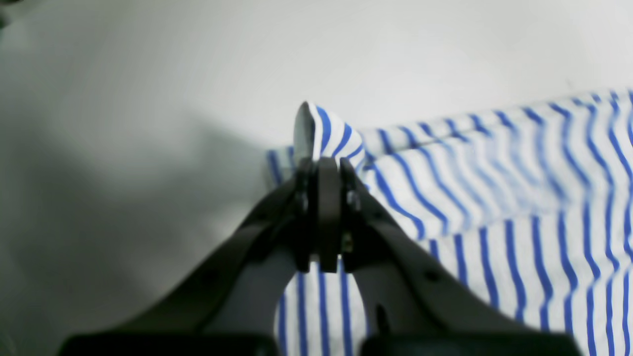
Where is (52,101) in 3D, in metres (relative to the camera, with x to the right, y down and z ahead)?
(-0.259, -0.076, 0.253)

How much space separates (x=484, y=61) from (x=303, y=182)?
19.0cm

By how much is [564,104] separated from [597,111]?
0.076 ft

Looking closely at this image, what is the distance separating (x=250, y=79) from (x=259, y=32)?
0.04 meters

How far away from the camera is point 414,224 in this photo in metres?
0.19

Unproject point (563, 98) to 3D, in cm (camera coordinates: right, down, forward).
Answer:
(17.1, -5.9, 18.8)

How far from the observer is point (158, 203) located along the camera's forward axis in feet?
0.76

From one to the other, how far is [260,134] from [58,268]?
231 mm

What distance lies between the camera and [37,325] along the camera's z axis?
24.7 centimetres

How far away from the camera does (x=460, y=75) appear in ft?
0.67

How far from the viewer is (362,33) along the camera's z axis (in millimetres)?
214

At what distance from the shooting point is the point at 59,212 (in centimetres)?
24.8

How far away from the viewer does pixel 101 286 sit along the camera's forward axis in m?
0.24

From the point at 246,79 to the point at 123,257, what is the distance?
0.620ft

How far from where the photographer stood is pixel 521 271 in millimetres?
194

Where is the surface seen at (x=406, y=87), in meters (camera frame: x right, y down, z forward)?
(0.065, -0.072, 0.206)

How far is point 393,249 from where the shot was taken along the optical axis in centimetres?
7.0

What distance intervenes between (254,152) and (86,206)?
0.17 metres

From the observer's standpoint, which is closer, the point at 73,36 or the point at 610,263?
the point at 610,263
